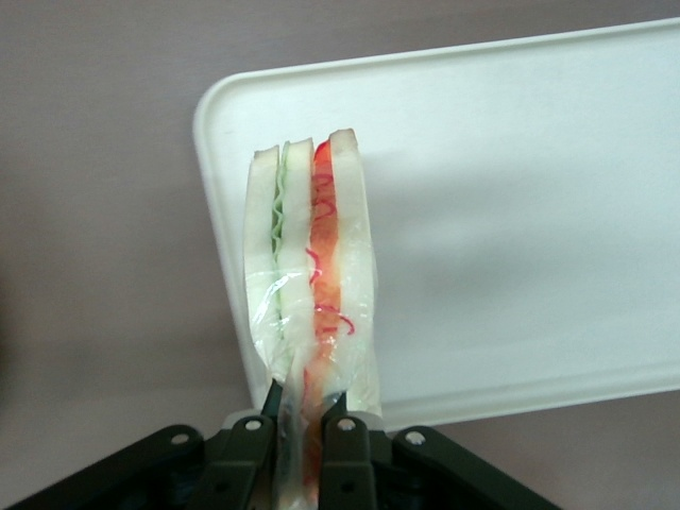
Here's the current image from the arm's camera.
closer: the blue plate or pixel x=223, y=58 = not in the image
